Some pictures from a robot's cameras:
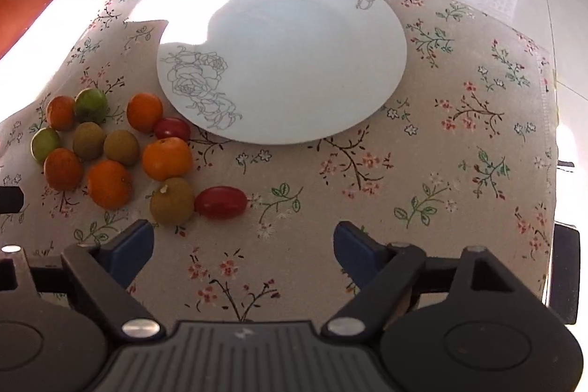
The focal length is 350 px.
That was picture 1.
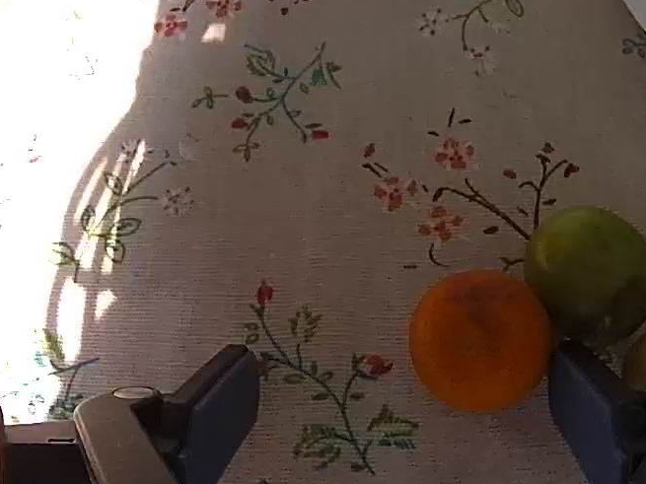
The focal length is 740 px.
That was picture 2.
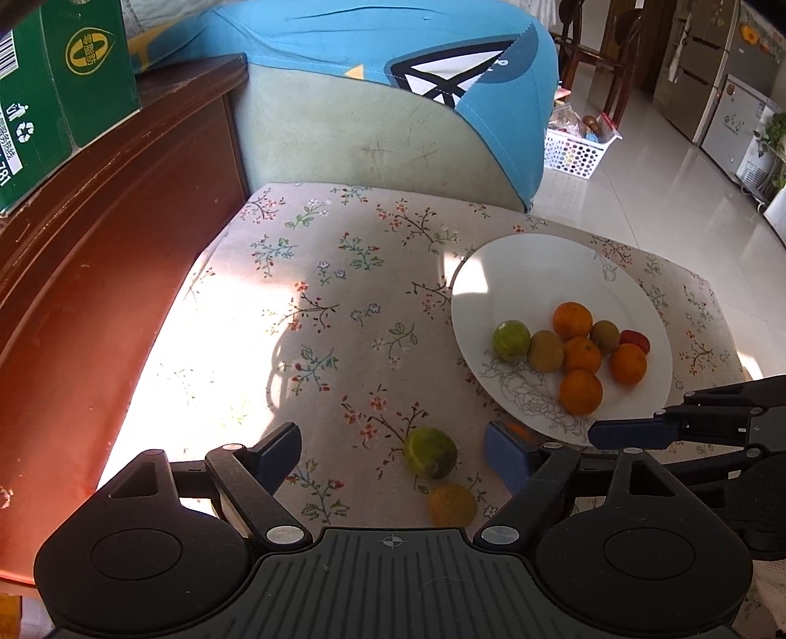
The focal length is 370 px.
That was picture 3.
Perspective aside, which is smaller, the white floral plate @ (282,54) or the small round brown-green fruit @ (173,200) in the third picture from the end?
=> small round brown-green fruit
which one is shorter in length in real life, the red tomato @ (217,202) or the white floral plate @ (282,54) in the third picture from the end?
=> red tomato
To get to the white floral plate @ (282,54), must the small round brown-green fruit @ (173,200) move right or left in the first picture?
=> right
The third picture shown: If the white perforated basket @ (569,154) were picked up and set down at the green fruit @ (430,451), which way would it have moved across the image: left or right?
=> left
